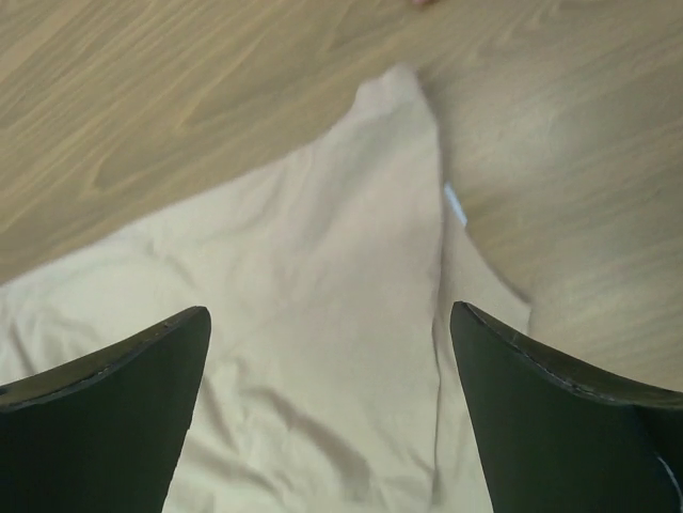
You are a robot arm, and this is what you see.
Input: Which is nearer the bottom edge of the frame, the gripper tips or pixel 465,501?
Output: pixel 465,501
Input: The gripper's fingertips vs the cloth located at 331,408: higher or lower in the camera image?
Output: higher
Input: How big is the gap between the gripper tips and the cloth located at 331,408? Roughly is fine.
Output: 21 cm
